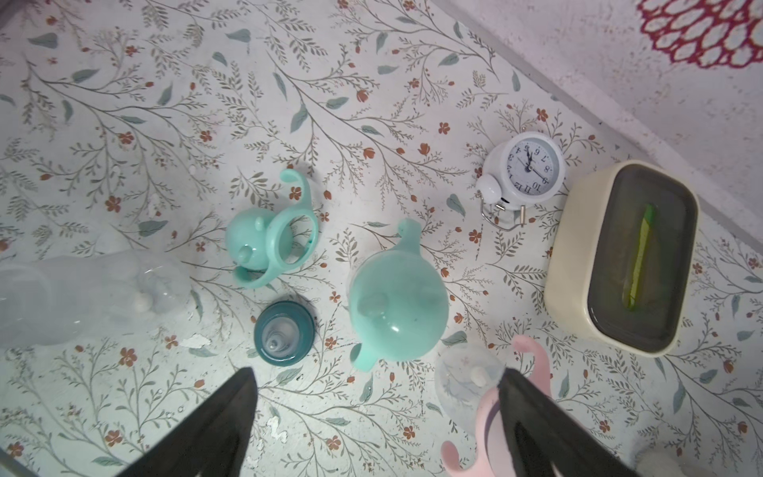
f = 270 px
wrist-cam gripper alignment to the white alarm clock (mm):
right 177 / up 8
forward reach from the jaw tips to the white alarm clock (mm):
269
